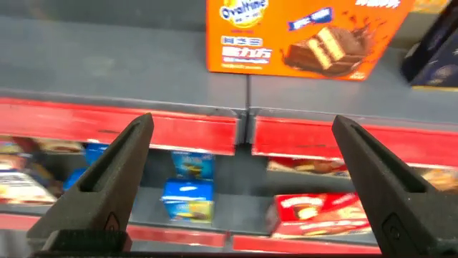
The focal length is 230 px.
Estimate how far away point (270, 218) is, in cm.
53.7
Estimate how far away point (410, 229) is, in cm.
7.0
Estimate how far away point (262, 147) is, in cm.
24.3
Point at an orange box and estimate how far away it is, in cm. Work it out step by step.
Position in the image: (318, 39)
Opposite edges: (207, 40), (389, 40)
Size in pixels = 389 - 207 = 182 px
True size ≈ 17.9 cm
Depth = focal length * true size / size in pixels = 230 * 17.9 / 182 = 22.6 cm
